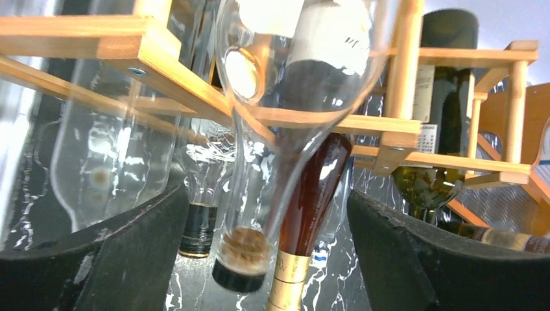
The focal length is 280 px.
For someone facing the lens head-on, which arm, left or right, could reach the wine bottle seen at (x=429, y=184) without crossing their body?
Answer: left
Which side of the image centre is crowded by the wine rack seen at (x=130, y=41), right or left?
Answer: left
